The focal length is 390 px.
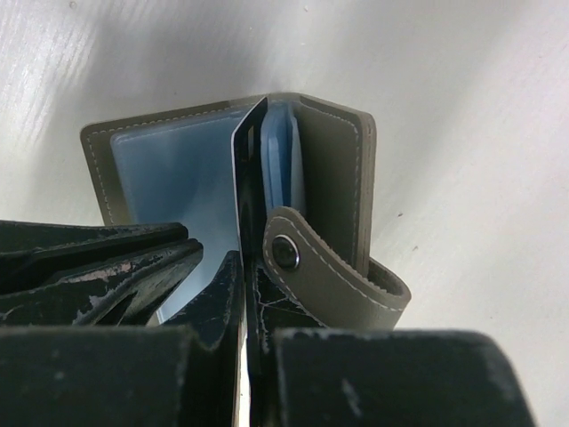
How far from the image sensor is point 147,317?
0.13 metres

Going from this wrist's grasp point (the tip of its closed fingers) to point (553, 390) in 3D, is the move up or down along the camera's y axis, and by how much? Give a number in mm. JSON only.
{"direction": "down", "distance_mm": 89}

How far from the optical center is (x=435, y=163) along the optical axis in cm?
18.0

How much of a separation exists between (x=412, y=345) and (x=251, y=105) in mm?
135

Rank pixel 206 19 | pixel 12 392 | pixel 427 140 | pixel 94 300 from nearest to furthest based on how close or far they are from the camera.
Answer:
pixel 12 392 → pixel 94 300 → pixel 206 19 → pixel 427 140

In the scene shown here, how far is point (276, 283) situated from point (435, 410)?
0.251 ft

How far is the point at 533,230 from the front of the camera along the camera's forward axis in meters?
0.20

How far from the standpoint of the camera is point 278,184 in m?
0.12

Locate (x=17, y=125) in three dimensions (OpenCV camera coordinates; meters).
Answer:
(-0.109, -0.036, 0.147)

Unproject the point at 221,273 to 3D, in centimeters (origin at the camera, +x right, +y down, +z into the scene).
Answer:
(-1.9, 1.8, 11.6)

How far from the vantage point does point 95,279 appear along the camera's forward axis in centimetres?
8.8

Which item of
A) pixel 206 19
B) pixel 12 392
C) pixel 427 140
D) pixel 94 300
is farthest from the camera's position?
pixel 427 140

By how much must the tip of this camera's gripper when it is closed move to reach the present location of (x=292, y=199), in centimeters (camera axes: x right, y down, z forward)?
(1.8, -2.2, -2.6)

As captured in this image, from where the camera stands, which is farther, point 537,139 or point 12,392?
point 537,139

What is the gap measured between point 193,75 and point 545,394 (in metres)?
0.27

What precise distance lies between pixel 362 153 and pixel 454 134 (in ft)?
0.32

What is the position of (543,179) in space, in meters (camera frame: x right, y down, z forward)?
(0.121, -0.016, 0.191)

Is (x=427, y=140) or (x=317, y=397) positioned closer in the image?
(x=317, y=397)

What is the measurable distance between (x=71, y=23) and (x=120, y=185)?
0.06m

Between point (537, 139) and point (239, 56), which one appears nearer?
point (239, 56)

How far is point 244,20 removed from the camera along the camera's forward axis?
0.481ft

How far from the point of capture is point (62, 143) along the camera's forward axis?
0.498ft

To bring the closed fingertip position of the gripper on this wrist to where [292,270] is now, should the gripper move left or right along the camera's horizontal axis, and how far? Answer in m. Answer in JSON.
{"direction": "right", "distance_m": 0.018}

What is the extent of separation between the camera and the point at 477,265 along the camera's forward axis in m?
0.20

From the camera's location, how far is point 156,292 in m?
0.12

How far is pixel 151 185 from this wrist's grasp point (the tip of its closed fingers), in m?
0.05

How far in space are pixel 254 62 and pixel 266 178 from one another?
0.189ft
